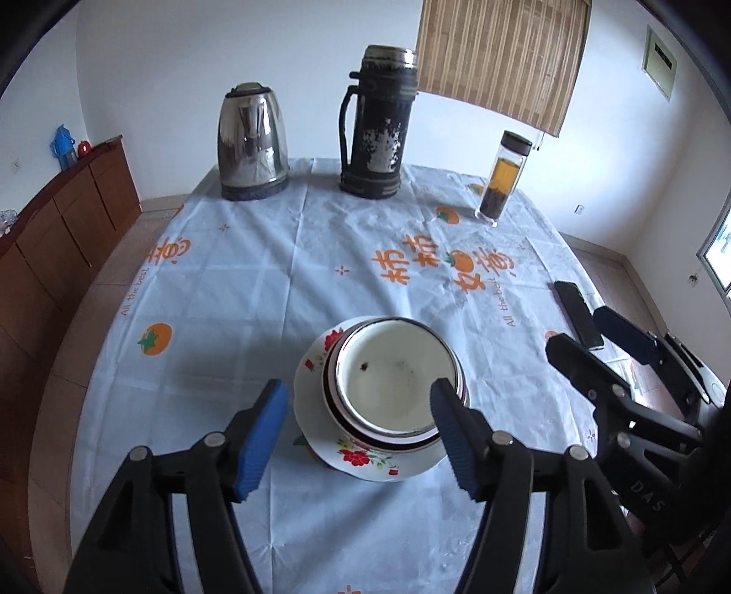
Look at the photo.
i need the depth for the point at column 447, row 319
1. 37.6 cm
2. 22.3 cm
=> 1
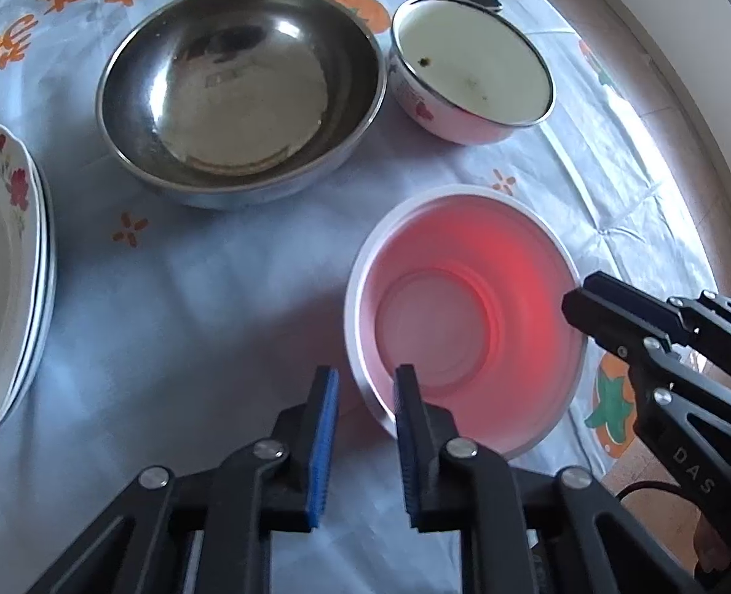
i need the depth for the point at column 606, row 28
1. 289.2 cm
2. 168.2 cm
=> 2
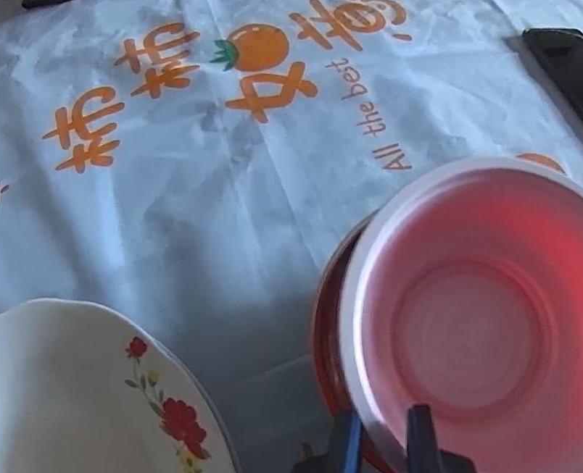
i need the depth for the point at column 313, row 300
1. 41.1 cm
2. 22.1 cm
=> 2
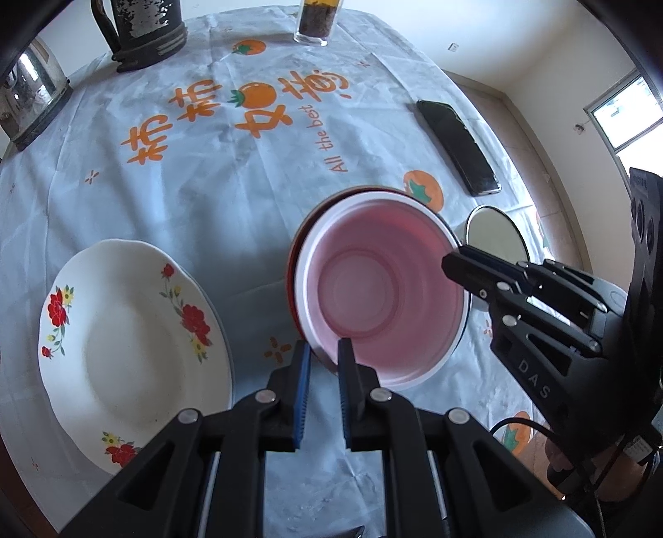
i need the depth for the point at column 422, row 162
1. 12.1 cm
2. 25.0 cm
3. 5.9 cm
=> 2
